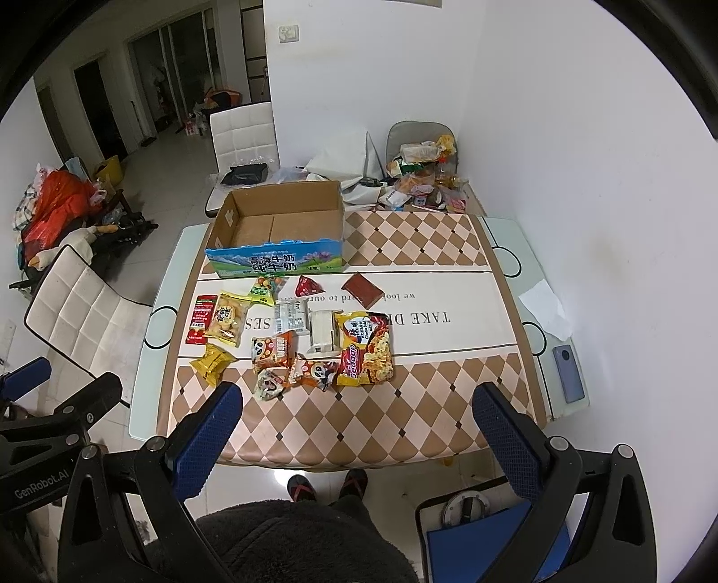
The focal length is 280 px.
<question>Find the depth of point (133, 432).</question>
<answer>43.0 centimeters.</answer>
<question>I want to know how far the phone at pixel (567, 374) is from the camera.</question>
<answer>52.1 centimeters.</answer>
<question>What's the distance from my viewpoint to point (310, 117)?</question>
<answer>111.5 centimeters.</answer>
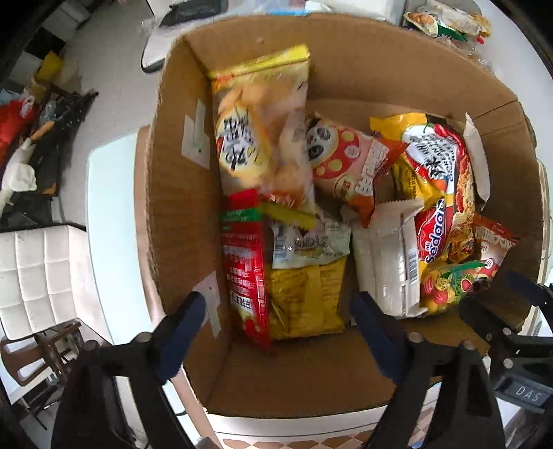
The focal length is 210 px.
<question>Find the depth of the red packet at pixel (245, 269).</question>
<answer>15.2 centimeters.</answer>
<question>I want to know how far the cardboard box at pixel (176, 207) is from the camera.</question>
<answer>10.9 centimeters.</answer>
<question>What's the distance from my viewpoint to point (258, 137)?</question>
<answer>12.5 centimeters.</answer>
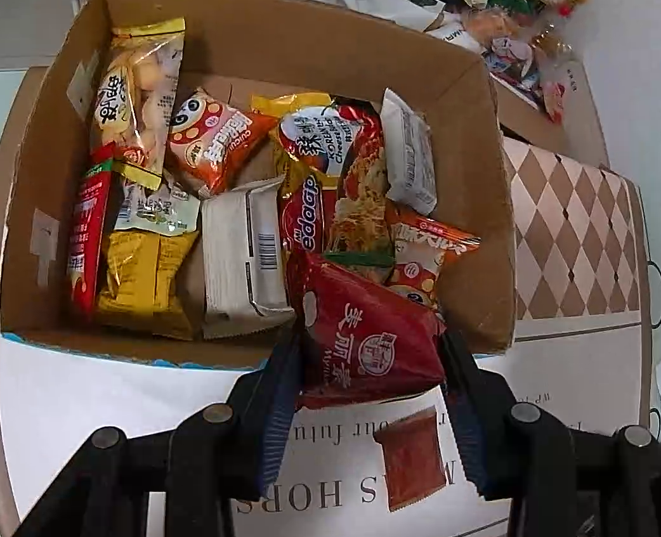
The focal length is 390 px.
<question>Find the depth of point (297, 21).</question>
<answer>24.7 centimeters.</answer>
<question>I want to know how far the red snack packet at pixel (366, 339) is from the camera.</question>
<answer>10.6 centimeters.</answer>
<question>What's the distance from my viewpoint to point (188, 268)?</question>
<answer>28.0 centimeters.</answer>
